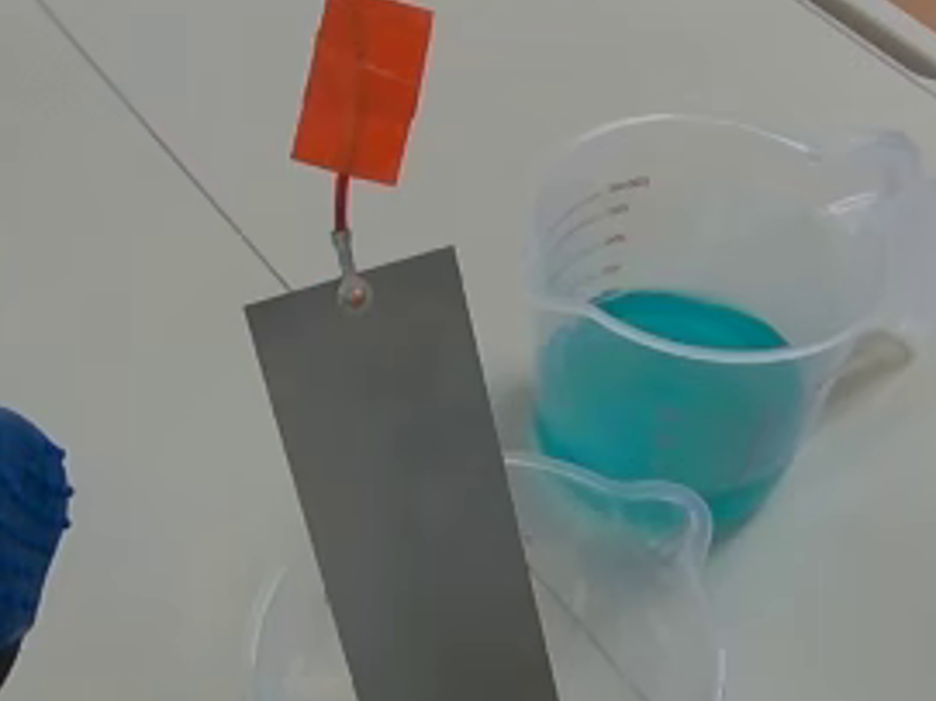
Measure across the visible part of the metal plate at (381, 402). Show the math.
Physical span ≈ 4.3 cm
Edge pixels: (329, 600), (519, 547)
Span in pixels = √((519 − 329)² + (600 − 547)²) = 197 px
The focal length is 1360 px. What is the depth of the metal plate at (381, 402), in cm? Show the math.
Distance = focal length × physical span ÷ span in pixels = 1360 × 4.3 ÷ 197 = 29.7 cm
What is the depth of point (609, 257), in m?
0.41
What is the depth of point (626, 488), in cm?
36.2
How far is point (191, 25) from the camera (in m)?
0.52
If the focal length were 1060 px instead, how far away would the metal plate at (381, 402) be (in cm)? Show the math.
Distance = focal length × physical span ÷ span in pixels = 1060 × 4.3 ÷ 197 = 23.1 cm
